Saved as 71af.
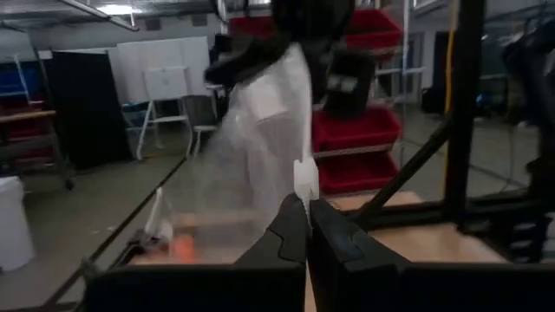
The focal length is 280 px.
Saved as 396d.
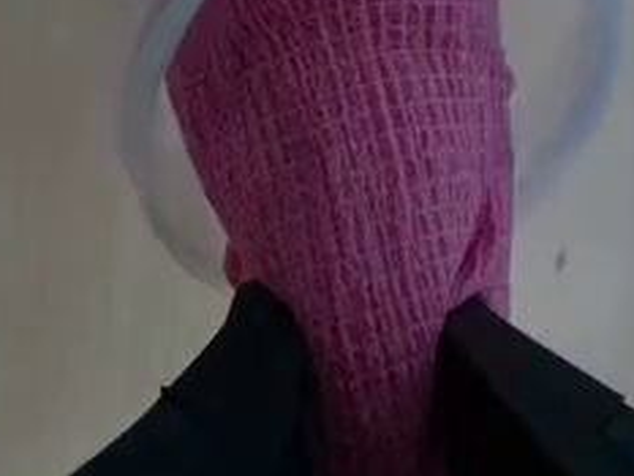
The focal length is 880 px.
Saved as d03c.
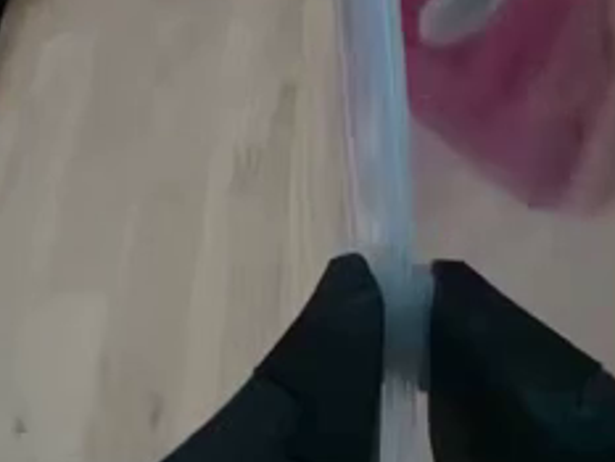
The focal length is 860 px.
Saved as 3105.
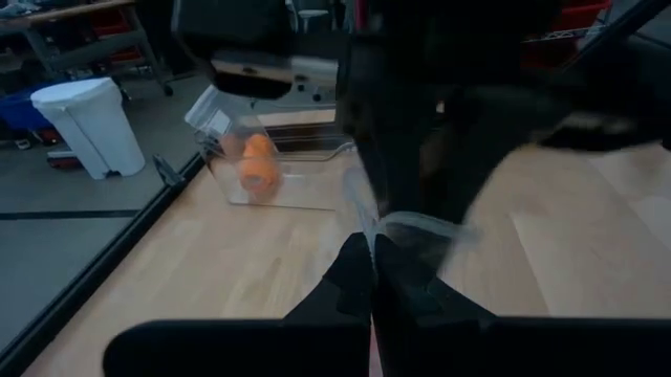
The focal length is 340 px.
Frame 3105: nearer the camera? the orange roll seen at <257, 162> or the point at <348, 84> the point at <348, 84>
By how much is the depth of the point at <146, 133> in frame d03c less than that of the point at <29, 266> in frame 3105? 123 cm
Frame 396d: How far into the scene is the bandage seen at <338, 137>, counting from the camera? 9 cm
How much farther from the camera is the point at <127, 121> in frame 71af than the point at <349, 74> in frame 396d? 439 cm
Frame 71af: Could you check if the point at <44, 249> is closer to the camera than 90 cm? nope
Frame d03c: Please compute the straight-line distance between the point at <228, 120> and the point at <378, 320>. 33 cm
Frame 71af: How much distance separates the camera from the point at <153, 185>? 336 cm
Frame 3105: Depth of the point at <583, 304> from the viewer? 29 cm
